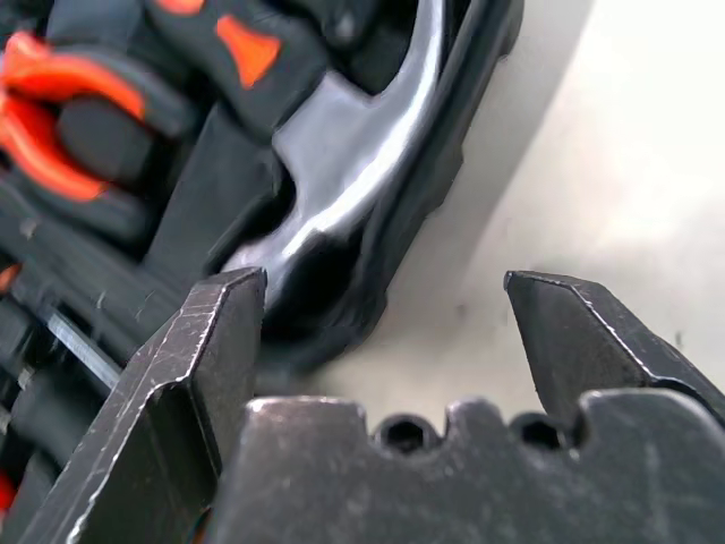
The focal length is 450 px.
[INFO] pixel 654,181 camera depth: 10.5 centimeters
[INFO] pixel 418,186 camera range: 10.1 centimeters
[INFO] straight-line distance pixel 418,186 to pixel 654,181: 5.7 centimeters
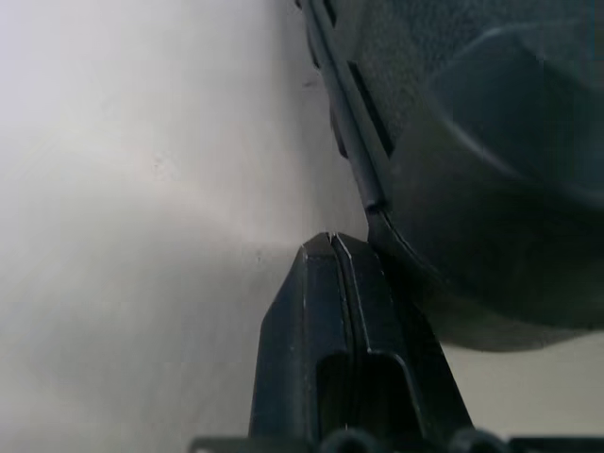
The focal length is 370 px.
[INFO] pixel 156,278 camera depth: 9.6 centimeters
[INFO] pixel 84,240 camera range: 9.9 centimeters
[INFO] straight-line distance pixel 149,139 to pixel 84,240: 3.8 centimeters
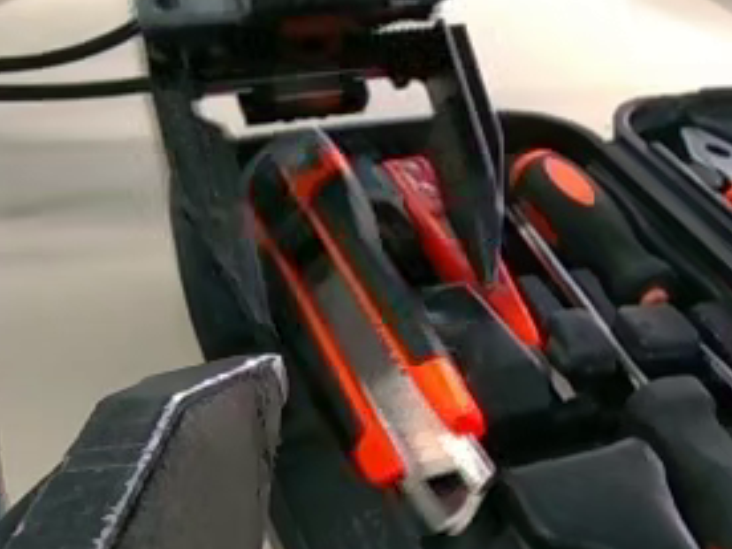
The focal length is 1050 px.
[INFO] pixel 208,332 camera depth: 27.0 centimeters
[INFO] pixel 163,59 camera range: 27.3 centimeters
[INFO] straight-line distance pixel 157,346 to pixel 486,202: 9.7 centimeters
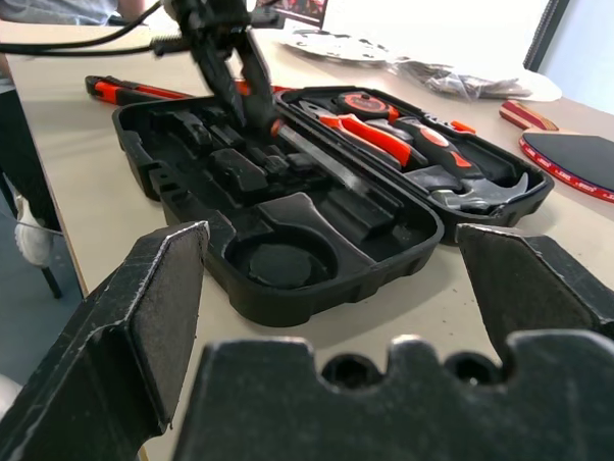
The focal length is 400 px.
[INFO] pixel 596,448 camera depth: 4.1 centimeters
[INFO] pixel 334,334 camera range: 20.5 centimeters
[INFO] straight-line distance pixel 596,448 to pixel 89,120: 39.7 centimeters
